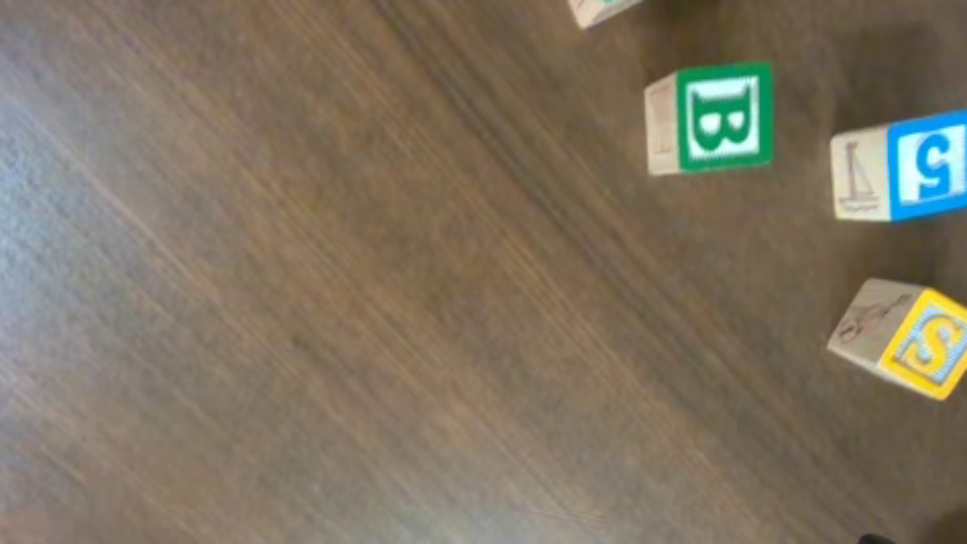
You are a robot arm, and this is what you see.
**Question:** How wide is the green-edged cube at (709, 106), for grasping purposes?
**Answer:** Around 0.040 m

**Question:** What's the z-distance of the green-edged cube at (709, 106) from the camera?
**Answer:** Around 0.201 m

